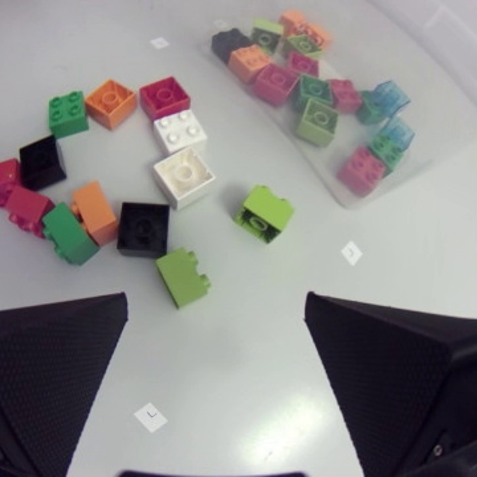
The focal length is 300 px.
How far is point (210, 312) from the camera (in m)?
0.197
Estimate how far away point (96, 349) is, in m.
0.078
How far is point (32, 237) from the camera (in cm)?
19.4
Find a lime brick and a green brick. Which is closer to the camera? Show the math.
Lime brick: at (265, 212), depth ~ 19.3 cm
Green brick: at (188, 284), depth ~ 17.1 cm
Compare the depths: 17.1 < 19.3
Closer: green brick
